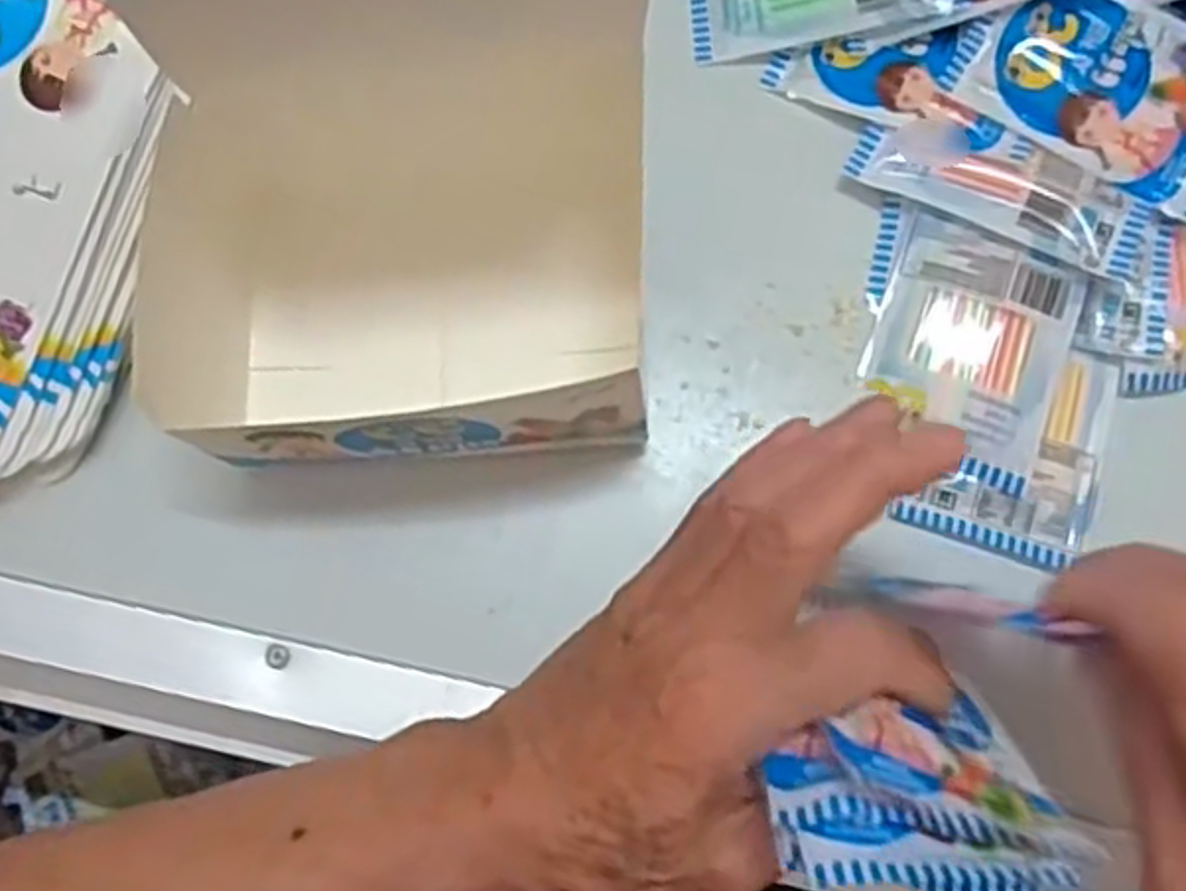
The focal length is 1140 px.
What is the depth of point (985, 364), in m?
0.391
